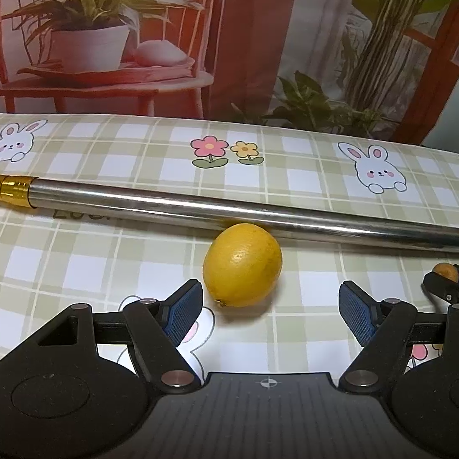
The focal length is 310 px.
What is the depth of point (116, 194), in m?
0.244
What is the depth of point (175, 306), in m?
0.113
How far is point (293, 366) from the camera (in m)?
0.213
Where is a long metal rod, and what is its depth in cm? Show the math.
Position in the image: (174, 209)
Opposite edges: (268, 230), (271, 204)
Span in pixels = sqrt((271 - 268)^2 + (230 - 204)^2) = 26 px
Real span ≈ 2.2 cm
Distance from the camera = focal length * real span / span in pixels = 310 * 2.2 / 26 = 26.2 cm
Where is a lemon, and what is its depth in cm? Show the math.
Position in the image: (244, 260)
Opposite edges: (222, 305), (261, 227)
Span in pixels = sqrt((261 - 222)^2 + (305 - 227)^2) = 87 px
Real span ≈ 6.1 cm
Distance from the camera = focal length * real span / span in pixels = 310 * 6.1 / 87 = 21.7 cm
